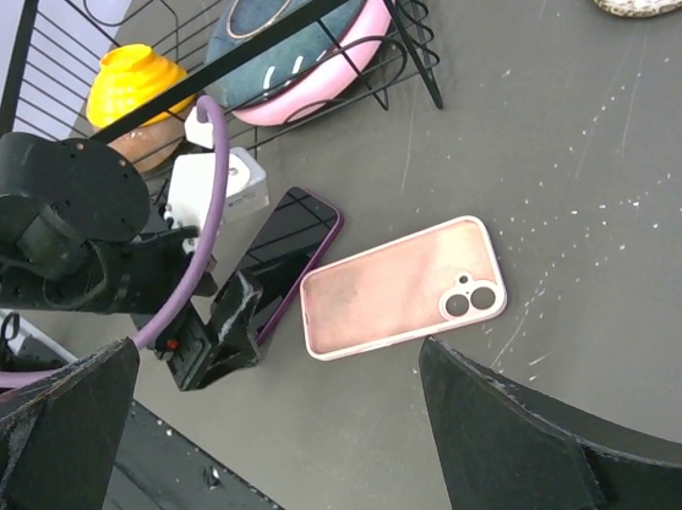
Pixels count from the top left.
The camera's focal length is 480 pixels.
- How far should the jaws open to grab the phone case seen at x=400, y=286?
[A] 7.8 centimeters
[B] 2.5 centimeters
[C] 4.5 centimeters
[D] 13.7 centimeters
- A
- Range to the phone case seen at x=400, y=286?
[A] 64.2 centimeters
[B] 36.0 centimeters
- B
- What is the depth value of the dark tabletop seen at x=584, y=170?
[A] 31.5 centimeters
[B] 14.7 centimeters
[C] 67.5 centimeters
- A
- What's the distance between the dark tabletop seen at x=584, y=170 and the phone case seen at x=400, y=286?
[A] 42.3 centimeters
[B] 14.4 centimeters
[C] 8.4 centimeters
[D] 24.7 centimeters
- B
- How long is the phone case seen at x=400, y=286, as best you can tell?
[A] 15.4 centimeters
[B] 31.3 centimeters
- A
